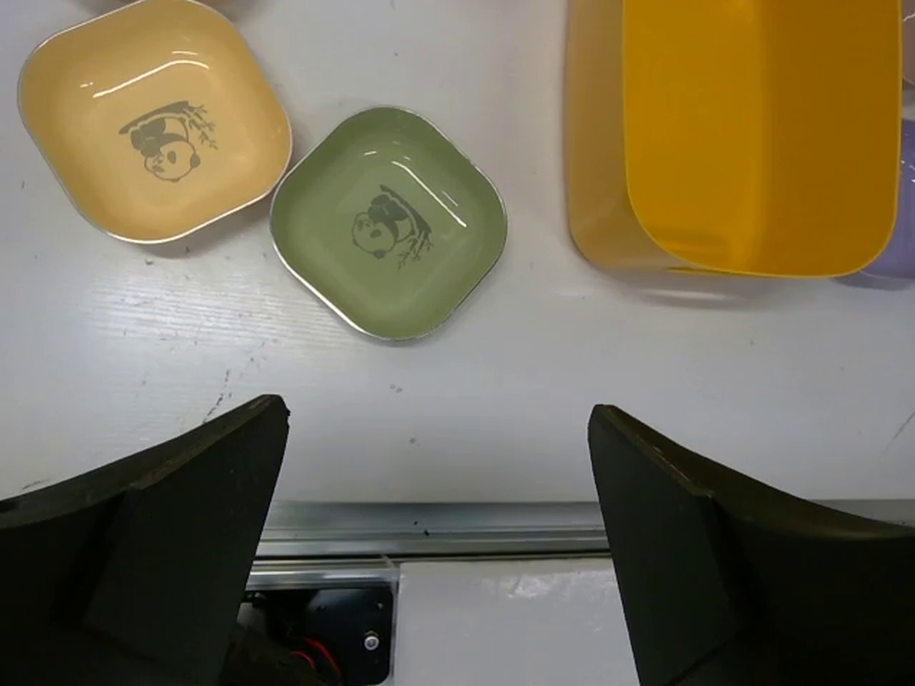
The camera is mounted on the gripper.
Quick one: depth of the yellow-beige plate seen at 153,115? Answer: 0.379 m
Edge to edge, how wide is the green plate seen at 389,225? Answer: 0.142 m
